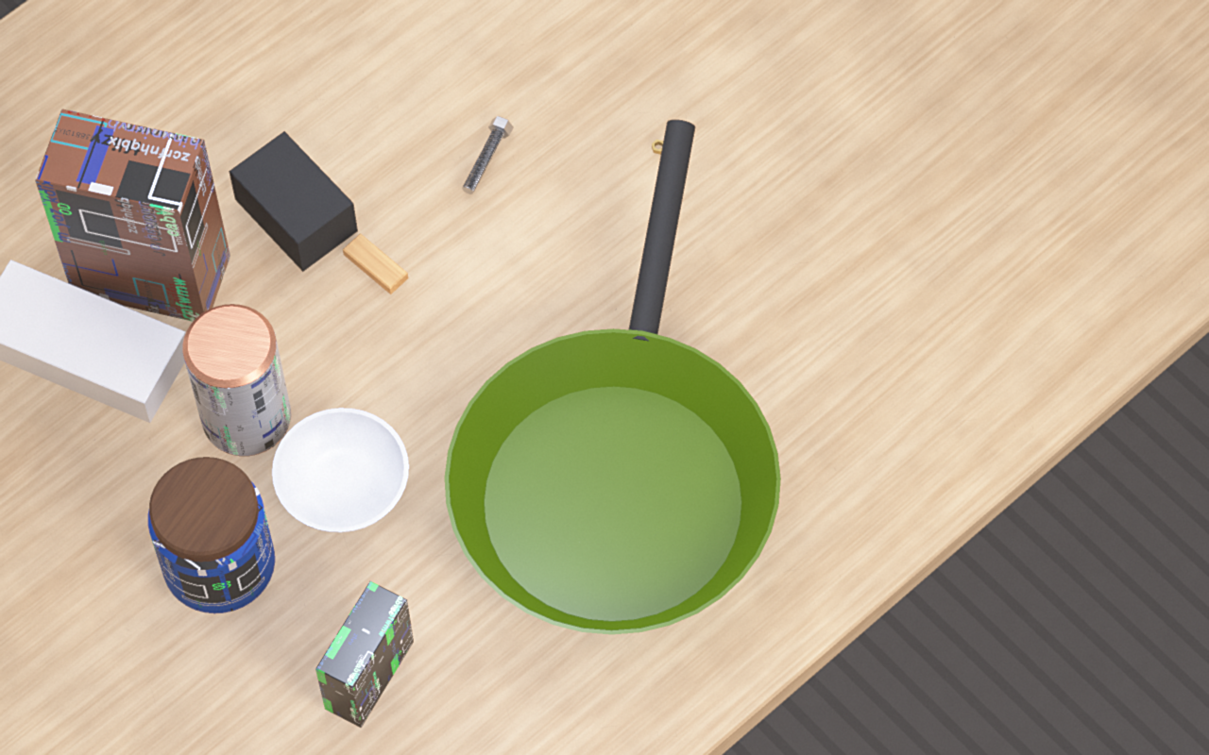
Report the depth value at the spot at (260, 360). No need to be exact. 8 feet
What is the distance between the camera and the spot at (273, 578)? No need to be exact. 8 feet
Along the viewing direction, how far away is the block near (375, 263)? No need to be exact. 8 feet
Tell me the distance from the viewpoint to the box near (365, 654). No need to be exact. 7 feet
